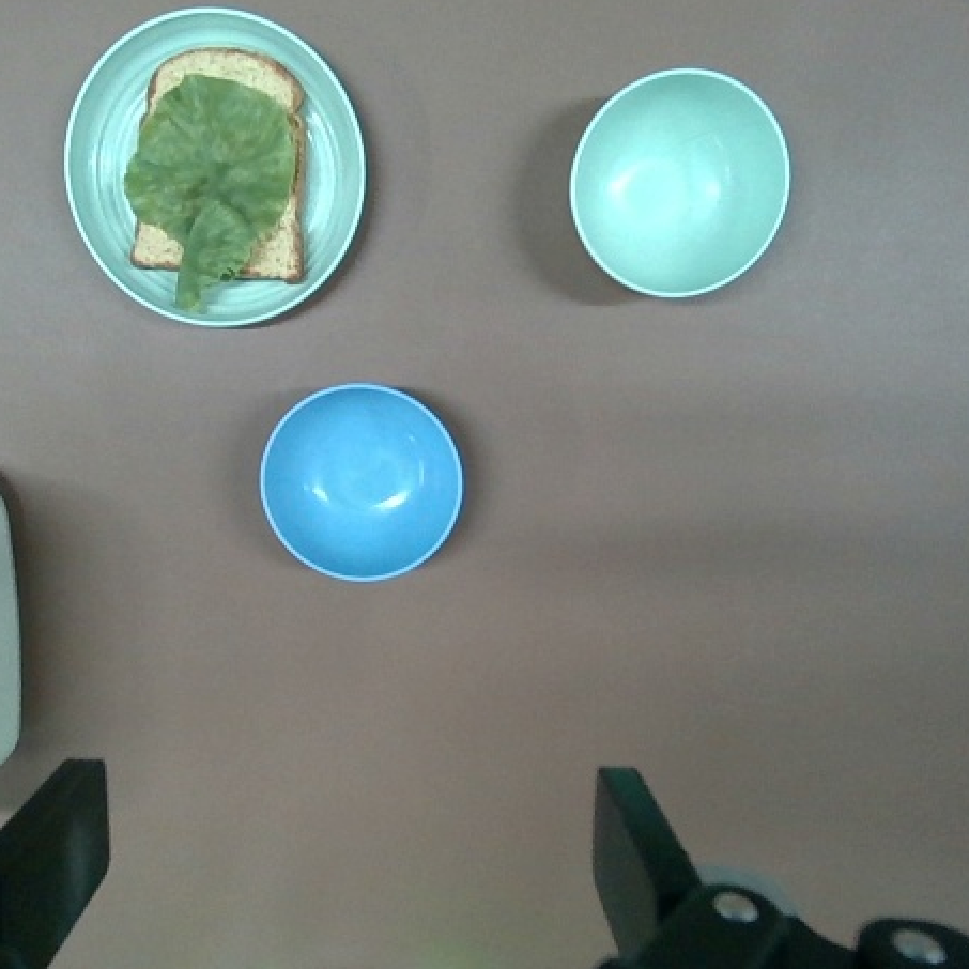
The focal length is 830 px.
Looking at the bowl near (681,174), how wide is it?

5.3 in.

